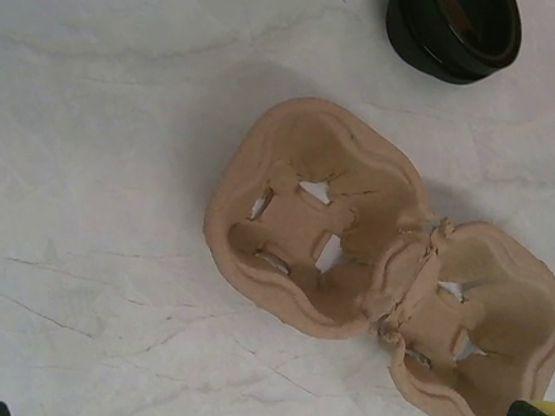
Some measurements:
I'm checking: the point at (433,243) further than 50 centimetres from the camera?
no
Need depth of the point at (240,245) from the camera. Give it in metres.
The camera is 0.264 metres from the point at (240,245).
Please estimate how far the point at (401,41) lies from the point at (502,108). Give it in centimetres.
Best guess: 9.4 centimetres.
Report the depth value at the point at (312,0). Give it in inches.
About 12.1 inches.
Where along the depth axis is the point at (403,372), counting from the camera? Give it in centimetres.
Maybe 24.2 centimetres.
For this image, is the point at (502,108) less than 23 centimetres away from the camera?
no
